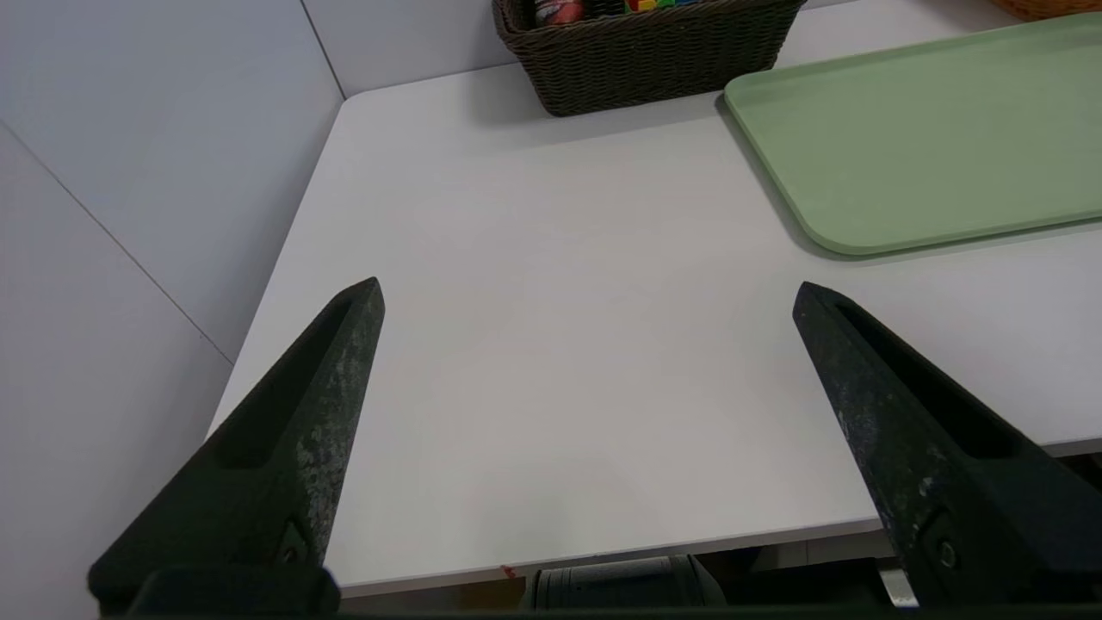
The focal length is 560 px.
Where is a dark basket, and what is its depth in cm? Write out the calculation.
Position in the image: (603, 63)
Endpoints: (518, 58), (776, 58)
Apparent size = 776 - 518 = 258 px
Actual size ≈ 25.0 cm
Distance from the camera = focal length * actual size / apparent size = 560 * 25.0 / 258 = 54.3 cm
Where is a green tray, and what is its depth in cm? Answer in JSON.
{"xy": [927, 143], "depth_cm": 44.7}
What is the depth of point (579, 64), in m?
0.515
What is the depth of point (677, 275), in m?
0.393
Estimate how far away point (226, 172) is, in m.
0.476
